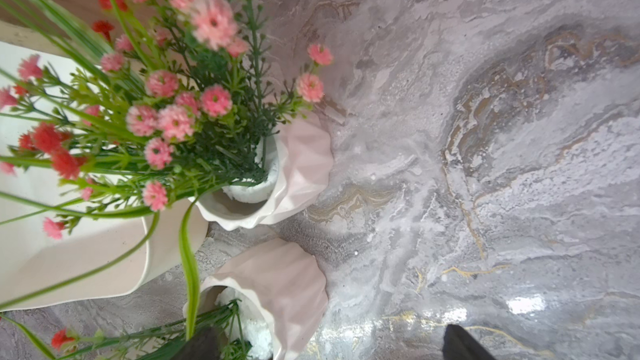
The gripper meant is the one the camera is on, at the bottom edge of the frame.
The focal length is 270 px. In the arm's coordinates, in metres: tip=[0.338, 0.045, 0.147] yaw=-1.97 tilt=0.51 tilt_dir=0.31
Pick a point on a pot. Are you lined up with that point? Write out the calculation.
Pot: at (274, 298)
Where the gripper would land: (385, 240)
Error right in the picture ~ -0.064 m
Error up in the picture ~ -0.028 m
Picture right, in the arm's axes = (cos(yaw), sin(yaw)) = (cos(-1.97), sin(-1.97)) = (-0.389, -0.921)
Picture up, in the arm's axes = (-sin(yaw), cos(yaw)) = (0.921, -0.389)
Move = error right * picture right + error up * picture up = -0.064 * (-0.389, -0.921) + (-0.028) * (0.921, -0.389) = (-0.001, 0.070) m
Target = tip + move = (0.338, 0.045) + (-0.001, 0.070) = (0.337, 0.115) m
Length of the move = sqrt((-0.001)**2 + 0.070**2) = 0.070 m
Lined up (within 0.02 m)? 0.070 >= 0.02, so no
